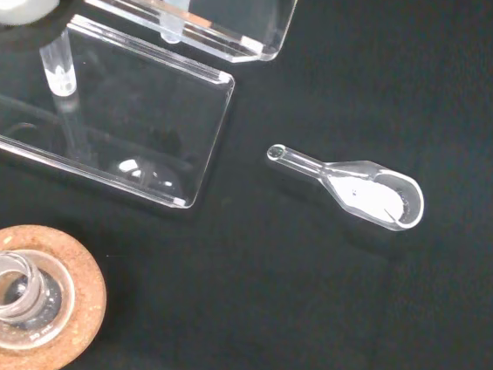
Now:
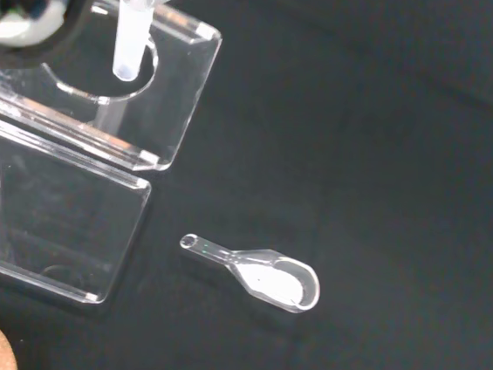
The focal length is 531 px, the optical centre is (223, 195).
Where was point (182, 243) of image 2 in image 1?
[269, 154]
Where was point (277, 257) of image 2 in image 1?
[378, 170]
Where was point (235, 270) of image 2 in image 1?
[328, 184]
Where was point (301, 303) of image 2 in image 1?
[402, 220]
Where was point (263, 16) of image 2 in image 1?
out of view
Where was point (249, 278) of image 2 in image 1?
[344, 193]
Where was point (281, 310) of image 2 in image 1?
[379, 227]
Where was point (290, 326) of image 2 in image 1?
[386, 244]
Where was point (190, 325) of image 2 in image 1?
[278, 242]
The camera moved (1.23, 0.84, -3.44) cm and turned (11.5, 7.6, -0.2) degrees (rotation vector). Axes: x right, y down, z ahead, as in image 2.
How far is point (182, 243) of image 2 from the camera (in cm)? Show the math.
Match in image 1: (269, 154)
Lens distortion: small
With the camera's turn undone = (269, 154) rotated by (-11.5, -7.6, 0.2) degrees = (198, 261)
Disparity in y = 261 - 243 = 18 px
Pixels from centre = 261 - 195 = 66 px
Depth = (focal length × move down - pixels from centre × move ahead) / disparity = (531 × 0.84 - 66 × (-3.44)) / 18 = (446.04 - (-227.04)) / 18 = 673.08 / 18 = 37.4 cm
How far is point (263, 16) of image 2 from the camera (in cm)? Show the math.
Match in image 1: out of view, so can't triangulate
Depth by eye ≈ 49.8 cm
